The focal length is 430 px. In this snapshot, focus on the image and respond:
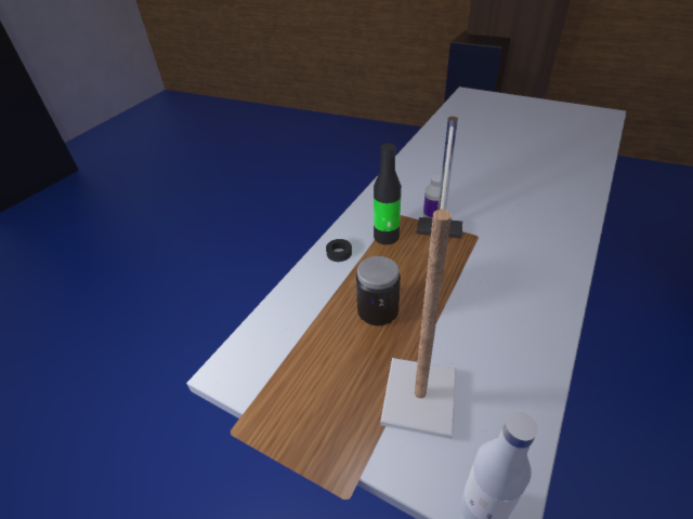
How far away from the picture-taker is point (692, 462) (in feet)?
4.435

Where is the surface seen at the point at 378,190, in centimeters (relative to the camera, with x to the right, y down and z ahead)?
(6.7, -14.4, 91.1)

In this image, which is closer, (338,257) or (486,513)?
(486,513)

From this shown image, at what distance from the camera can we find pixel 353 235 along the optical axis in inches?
40.59

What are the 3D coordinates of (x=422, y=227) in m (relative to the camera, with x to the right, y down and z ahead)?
(0.179, -0.075, 1.015)

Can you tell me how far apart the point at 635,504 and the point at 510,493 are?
114.5cm

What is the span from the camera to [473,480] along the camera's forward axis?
50.9 cm

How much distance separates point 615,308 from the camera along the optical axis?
1.819 metres

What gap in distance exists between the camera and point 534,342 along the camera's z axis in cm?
77.9

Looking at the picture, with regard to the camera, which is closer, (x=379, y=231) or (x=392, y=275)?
(x=392, y=275)

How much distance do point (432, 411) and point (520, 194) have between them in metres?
0.683

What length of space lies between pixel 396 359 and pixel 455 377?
0.101 meters

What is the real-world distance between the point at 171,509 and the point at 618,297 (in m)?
1.883

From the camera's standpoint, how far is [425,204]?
3.407 ft

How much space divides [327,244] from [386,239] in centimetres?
13.4

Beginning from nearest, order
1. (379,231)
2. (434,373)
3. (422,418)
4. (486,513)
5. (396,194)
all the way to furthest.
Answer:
1. (486,513)
2. (422,418)
3. (434,373)
4. (396,194)
5. (379,231)

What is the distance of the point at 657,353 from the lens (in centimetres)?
165.0

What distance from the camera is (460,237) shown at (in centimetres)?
99.8

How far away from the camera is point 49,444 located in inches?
58.83

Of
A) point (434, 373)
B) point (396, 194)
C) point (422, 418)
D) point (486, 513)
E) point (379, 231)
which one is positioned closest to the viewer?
point (486, 513)

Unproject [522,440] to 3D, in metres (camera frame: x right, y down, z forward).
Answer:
(0.170, 0.175, 0.419)

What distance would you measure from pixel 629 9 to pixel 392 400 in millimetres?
2603

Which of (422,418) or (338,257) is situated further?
(338,257)
